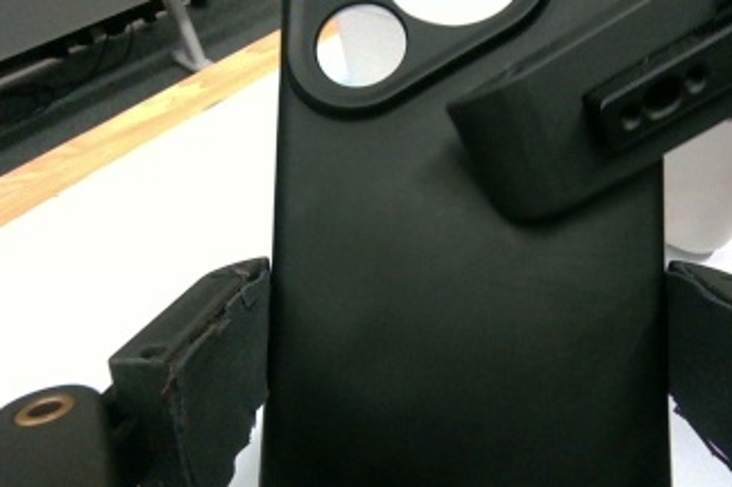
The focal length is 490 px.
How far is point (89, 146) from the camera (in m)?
0.412
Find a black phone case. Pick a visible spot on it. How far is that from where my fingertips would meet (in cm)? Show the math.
Where the fingertips would meet: pixel (461, 305), depth ~ 11.4 cm
Black phone case: pixel (463, 424), depth ~ 8.9 cm
Forward = object depth - fingertip depth = 8.9 - 11.4 = -2.5 cm
Right of the fingertips ~ -0.2 cm
Down from the fingertips ~ 2.0 cm
Total distance = sqrt(forward**2 + right**2 + down**2) = sqrt((-2.5)**2 + (-0.2)**2 + 2.0**2) = 3.2 cm
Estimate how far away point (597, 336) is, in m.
0.088
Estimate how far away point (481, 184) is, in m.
0.095
